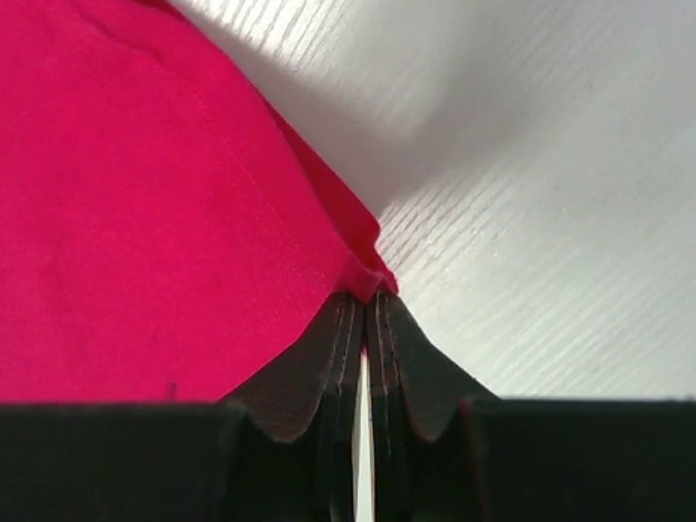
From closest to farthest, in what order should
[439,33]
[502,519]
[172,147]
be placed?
1. [502,519]
2. [439,33]
3. [172,147]

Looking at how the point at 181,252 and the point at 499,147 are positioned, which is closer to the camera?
the point at 499,147

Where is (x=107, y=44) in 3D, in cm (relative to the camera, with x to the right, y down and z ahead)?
(-6.2, -5.6, 15.0)

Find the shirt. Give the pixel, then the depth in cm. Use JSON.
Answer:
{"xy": [56, 168], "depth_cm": 17.2}

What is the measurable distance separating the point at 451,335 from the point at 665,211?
0.075 metres

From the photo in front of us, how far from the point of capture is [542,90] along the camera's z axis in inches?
5.77

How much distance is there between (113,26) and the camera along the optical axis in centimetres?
14.8

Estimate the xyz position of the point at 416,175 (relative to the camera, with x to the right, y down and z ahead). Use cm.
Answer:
(1.9, -2.4, 16.4)

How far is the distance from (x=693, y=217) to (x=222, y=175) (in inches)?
5.24

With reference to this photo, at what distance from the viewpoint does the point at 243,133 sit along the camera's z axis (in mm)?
157

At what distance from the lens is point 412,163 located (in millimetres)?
162

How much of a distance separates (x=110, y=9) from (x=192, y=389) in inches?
4.95

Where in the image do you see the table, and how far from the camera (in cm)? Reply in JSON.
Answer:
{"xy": [611, 168], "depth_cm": 15.6}

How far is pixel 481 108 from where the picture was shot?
0.151 meters

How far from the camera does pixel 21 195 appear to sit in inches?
7.01

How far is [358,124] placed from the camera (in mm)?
157

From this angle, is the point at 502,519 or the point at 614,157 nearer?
the point at 502,519

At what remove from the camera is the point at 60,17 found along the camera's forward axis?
0.488 feet
